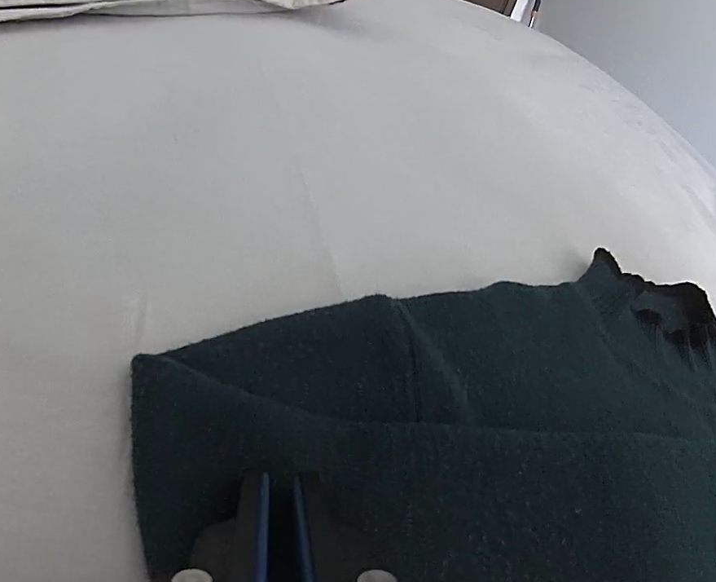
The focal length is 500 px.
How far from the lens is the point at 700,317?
265 mm

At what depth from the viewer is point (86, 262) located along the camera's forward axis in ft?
0.506

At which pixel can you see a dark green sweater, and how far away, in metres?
(555, 487), 0.132 metres

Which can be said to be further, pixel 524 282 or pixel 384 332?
pixel 524 282

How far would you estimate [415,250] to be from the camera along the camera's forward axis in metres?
0.217

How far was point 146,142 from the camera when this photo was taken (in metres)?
0.218

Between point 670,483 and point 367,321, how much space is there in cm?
12.8

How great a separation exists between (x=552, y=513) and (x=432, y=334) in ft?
0.225

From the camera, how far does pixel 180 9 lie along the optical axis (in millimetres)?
382

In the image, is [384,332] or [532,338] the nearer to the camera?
[384,332]

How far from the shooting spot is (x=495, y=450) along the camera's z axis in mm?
135

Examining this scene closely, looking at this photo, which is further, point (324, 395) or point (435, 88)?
point (435, 88)

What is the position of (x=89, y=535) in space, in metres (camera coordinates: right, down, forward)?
(-0.062, 0.057, 0.095)

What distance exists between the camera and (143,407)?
0.116 meters

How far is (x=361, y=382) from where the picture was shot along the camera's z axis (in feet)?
0.450

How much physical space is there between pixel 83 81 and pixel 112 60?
0.041m

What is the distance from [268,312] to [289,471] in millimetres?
64

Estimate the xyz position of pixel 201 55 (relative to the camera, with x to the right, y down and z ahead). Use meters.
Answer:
(-0.105, -0.174, 0.321)
